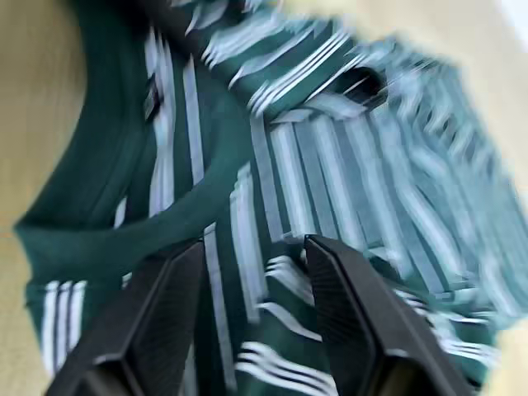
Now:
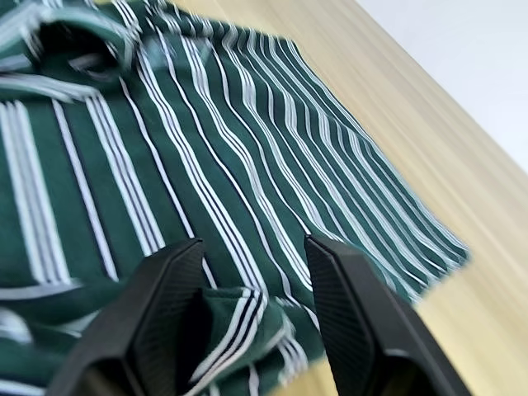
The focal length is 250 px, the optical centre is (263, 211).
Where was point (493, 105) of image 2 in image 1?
out of view
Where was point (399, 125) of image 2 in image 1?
out of view
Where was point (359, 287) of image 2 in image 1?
on the gripper
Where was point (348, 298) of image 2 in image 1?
on the gripper
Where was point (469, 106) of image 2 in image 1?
out of view
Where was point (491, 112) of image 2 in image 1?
out of view
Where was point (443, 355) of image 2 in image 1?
on the gripper
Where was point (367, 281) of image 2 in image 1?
on the gripper
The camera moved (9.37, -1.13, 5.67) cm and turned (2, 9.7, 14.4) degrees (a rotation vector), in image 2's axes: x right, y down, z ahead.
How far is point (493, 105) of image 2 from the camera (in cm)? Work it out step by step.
Match in image 1: out of view, so can't triangulate
Depth by eye ≈ 44.4 cm
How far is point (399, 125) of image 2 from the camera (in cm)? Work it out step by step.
Match in image 1: out of view, so can't triangulate
Depth by eye ≈ 33.4 cm
